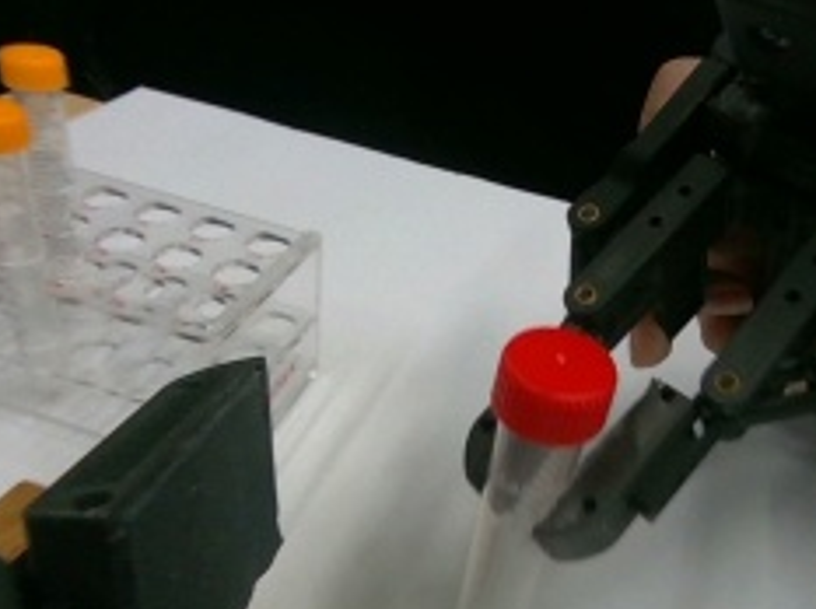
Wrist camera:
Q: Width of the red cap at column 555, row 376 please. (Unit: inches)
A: approximately 0.8 in
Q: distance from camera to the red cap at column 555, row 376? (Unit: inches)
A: approximately 5.2 in
